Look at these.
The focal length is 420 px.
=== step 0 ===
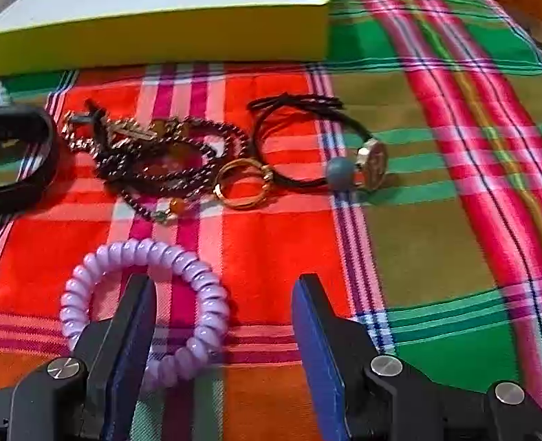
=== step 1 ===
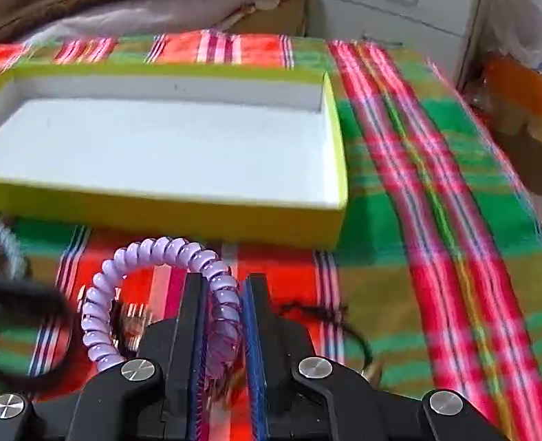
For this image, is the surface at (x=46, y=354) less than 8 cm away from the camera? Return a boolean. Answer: False
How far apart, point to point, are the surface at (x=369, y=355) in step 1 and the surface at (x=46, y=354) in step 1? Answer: 15.1 cm.
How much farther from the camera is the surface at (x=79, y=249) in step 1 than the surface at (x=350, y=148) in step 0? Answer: 4.1 cm.
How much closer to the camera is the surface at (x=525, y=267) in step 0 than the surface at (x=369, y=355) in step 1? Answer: 5.3 cm.
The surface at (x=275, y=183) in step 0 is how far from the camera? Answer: 16.4 cm.
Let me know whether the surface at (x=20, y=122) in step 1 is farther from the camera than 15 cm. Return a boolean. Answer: True
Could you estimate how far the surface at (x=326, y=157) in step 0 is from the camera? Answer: 17.3 cm.
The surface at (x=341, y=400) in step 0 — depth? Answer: 7.6 cm.
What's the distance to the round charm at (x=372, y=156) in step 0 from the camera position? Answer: 15.2 cm.
